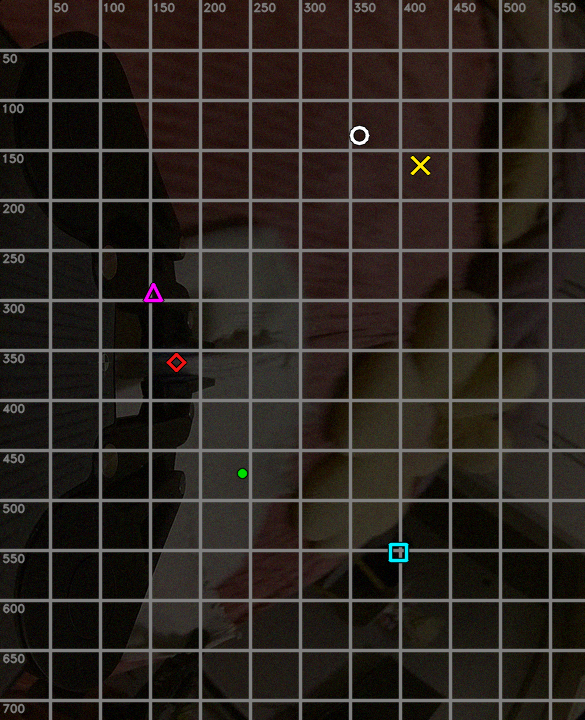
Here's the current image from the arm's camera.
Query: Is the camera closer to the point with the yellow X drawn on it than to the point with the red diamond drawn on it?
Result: No.
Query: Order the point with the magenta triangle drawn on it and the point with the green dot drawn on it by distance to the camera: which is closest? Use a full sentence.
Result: Comparing how far the point with the magenta triangle drawn on it and the point with the green dot drawn on it are from the camera, the nearer is the point with the magenta triangle drawn on it.
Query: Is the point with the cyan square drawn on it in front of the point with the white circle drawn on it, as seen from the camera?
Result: No.
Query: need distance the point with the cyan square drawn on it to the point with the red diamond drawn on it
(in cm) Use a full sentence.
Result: The point with the red diamond drawn on it lies at a distance from the point with the cyan square drawn on it of about 240.1 centimetres.
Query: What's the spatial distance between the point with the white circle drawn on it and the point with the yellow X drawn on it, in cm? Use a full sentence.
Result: The point with the yellow X drawn on it lies at a distance from the point with the white circle drawn on it of about 11.8 centimetres.
